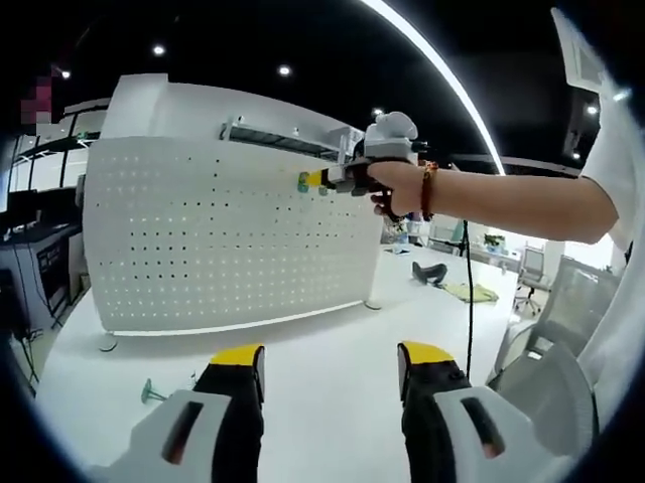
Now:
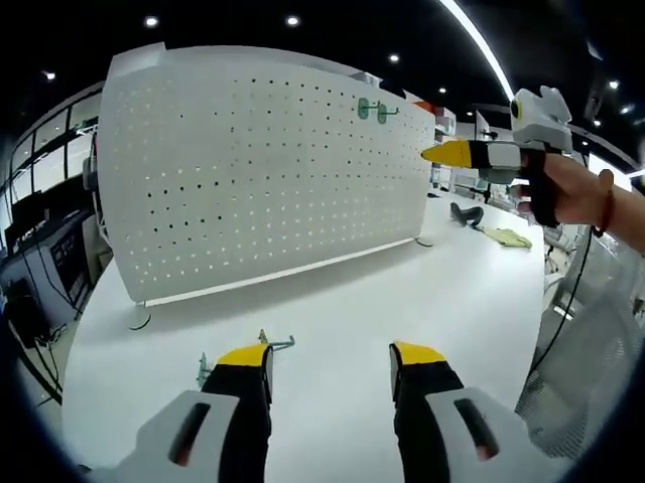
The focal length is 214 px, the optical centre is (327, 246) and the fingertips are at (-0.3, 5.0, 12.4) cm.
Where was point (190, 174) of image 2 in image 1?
[164, 223]
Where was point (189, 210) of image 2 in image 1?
[162, 253]
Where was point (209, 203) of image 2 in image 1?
[176, 250]
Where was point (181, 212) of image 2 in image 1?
[155, 253]
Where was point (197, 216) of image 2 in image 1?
[166, 260]
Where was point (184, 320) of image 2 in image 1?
[146, 352]
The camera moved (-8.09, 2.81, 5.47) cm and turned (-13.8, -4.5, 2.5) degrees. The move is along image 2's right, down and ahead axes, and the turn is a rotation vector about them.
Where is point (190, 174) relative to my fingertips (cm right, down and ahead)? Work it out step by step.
Same point in image 1: (164, 223)
Lens distortion: too large to triangulate
Estimated depth ≈ 23.7 cm
Right of the camera ≈ -18.8 cm
Down from the camera ≈ -9.9 cm
From the fingertips = (right, down, depth) - fingertips = (-18.8, -9.9, 23.7) - (-0.3, 5.0, 12.4) = (-18.5, -14.9, 11.3) cm
Between the fingers? no
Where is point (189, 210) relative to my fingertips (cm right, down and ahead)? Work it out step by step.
Same point in image 1: (162, 253)
Lens distortion: too large to triangulate
Estimated depth ≈ 25.6 cm
Right of the camera ≈ -19.7 cm
Down from the camera ≈ -5.1 cm
From the fingertips = (right, down, depth) - fingertips = (-19.7, -5.1, 25.6) - (-0.3, 5.0, 12.4) = (-19.4, -10.1, 13.2) cm
Between the fingers? no
